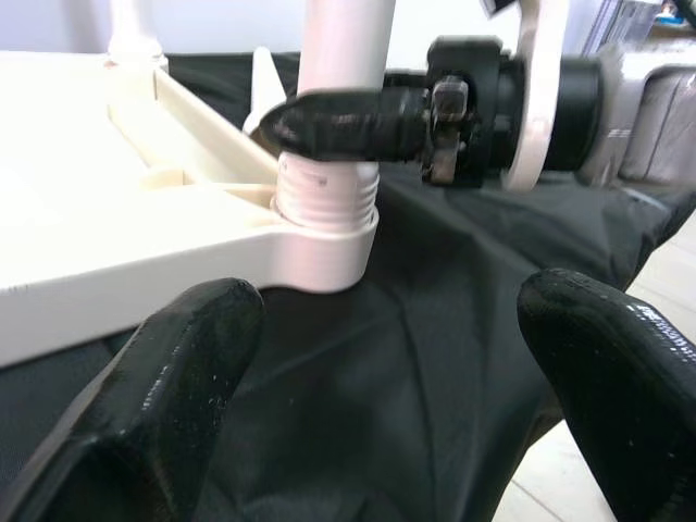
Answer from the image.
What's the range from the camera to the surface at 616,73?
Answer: About 5.7 inches.
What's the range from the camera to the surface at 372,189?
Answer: About 7.5 inches.
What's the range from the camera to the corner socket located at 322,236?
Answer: About 7.4 inches.
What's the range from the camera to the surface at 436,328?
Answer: About 7.6 inches.
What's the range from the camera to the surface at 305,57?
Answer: About 6.6 inches.
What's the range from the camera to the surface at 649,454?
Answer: About 2.5 inches.
